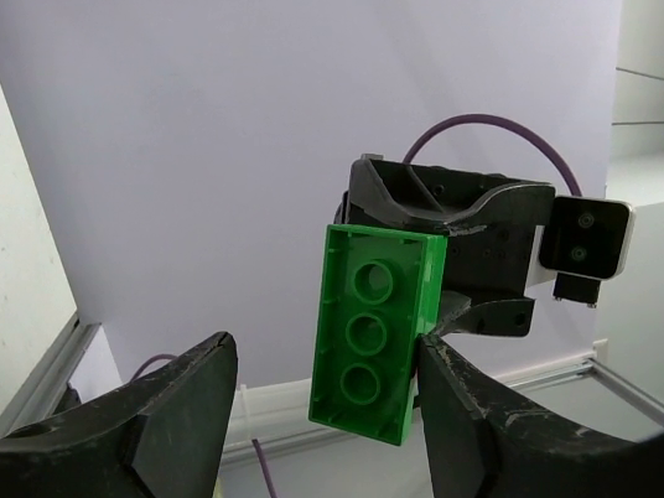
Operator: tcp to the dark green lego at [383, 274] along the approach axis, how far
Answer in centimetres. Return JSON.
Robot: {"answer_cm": 1.6}
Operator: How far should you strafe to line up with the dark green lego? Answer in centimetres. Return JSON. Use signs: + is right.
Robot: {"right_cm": 1.8}
